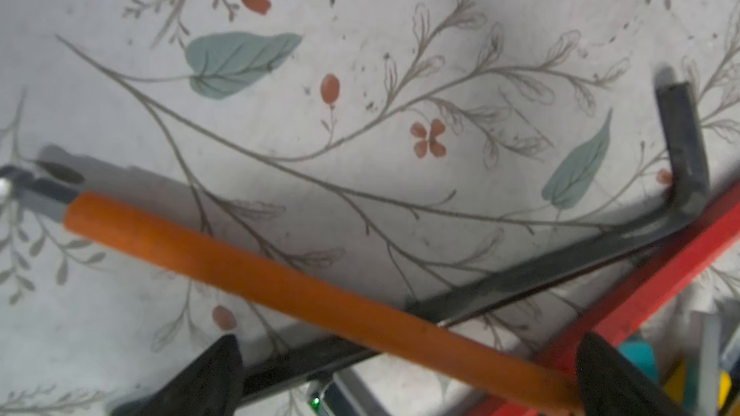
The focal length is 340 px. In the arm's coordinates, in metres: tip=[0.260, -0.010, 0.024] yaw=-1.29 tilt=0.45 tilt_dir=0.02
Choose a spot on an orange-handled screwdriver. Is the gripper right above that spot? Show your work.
Orange-handled screwdriver: at (120, 226)
Where the gripper would land: (405, 357)
Error right in the image ≈ -0.075 m
Error up in the image ≈ 0.035 m
Image right, in the arm's axes = (cos(yaw), sin(yaw)) = (cos(-1.29), sin(-1.29)) = (0.277, -0.961)
Image up, in the arm's axes = (-sin(yaw), cos(yaw)) = (0.961, 0.277)
Move = error right × image right + error up × image up = -0.075 × (0.277, -0.961) + 0.035 × (0.961, 0.277) = (0.013, 0.082) m
Target = tip + move = (0.260, -0.010) + (0.013, 0.082) = (0.273, 0.072) m
Length of the move = √(0.013² + 0.082²) = 0.083 m
Lined up (within 0.02 m)? 0.083 ≥ 0.02, so no
